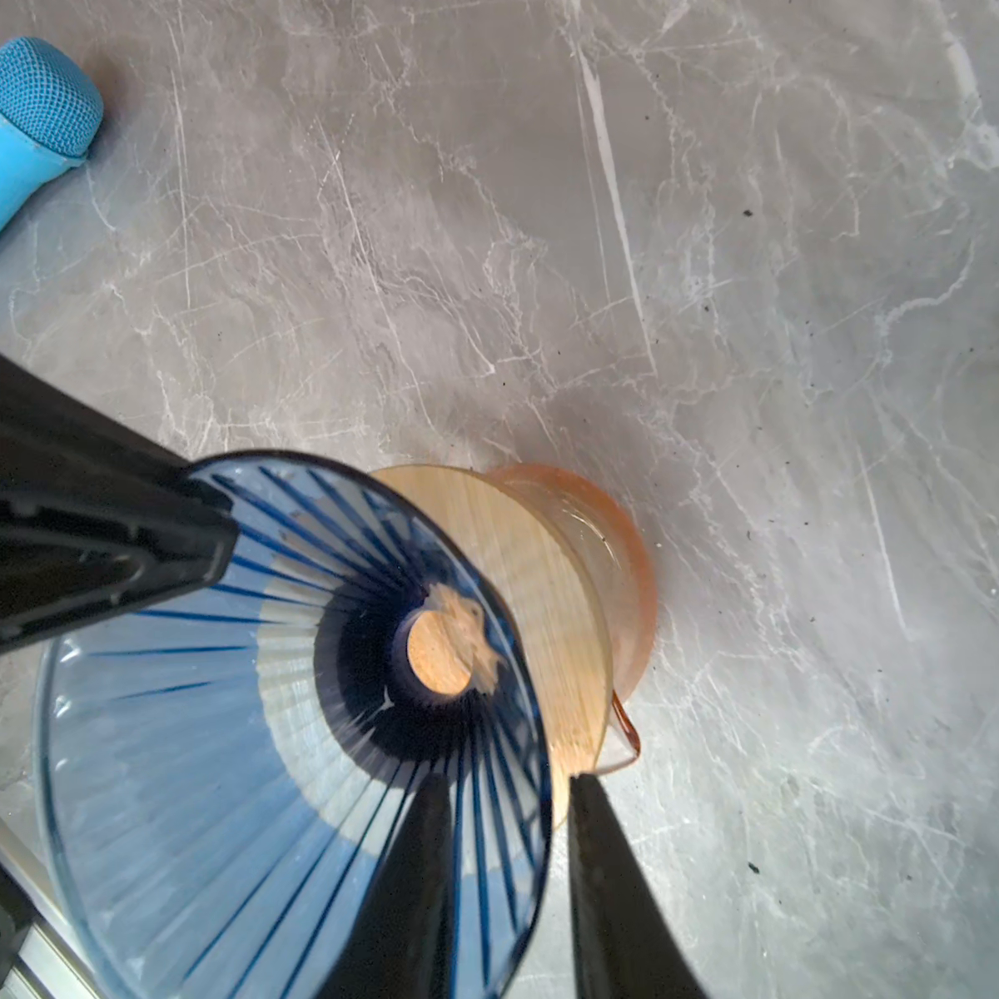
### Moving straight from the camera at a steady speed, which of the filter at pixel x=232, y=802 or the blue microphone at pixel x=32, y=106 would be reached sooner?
the filter

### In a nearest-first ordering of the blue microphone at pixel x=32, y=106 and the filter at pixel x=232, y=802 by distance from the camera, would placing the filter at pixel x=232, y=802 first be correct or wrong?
correct

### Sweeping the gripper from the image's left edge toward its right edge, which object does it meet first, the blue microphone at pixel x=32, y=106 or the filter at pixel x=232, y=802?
the blue microphone

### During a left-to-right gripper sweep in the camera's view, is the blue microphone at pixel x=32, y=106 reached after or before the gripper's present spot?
before

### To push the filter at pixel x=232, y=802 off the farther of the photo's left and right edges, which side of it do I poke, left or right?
left

